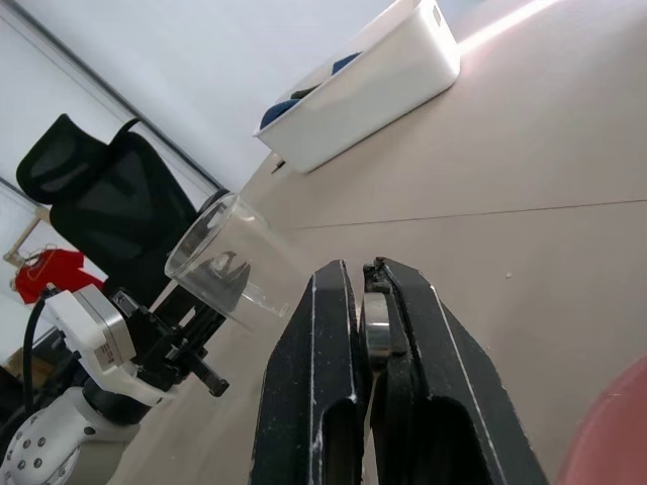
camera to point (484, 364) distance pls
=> 6.3 centimeters
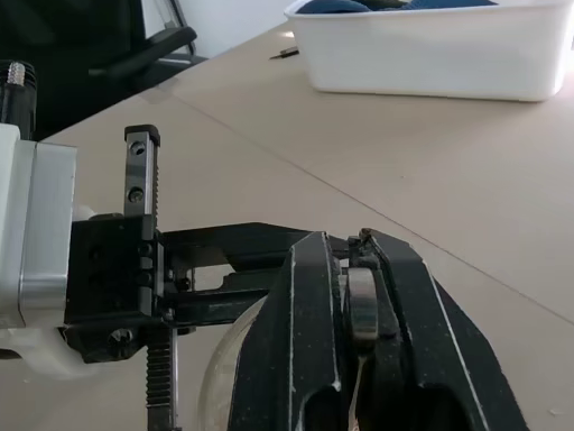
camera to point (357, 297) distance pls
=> 6.6 centimeters
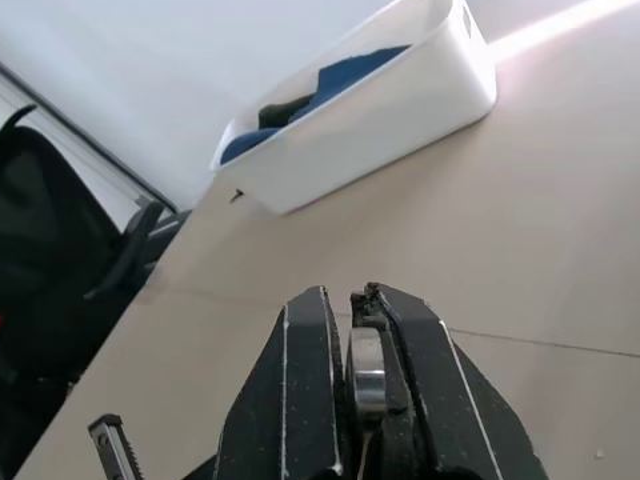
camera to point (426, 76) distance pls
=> 40.4 centimeters
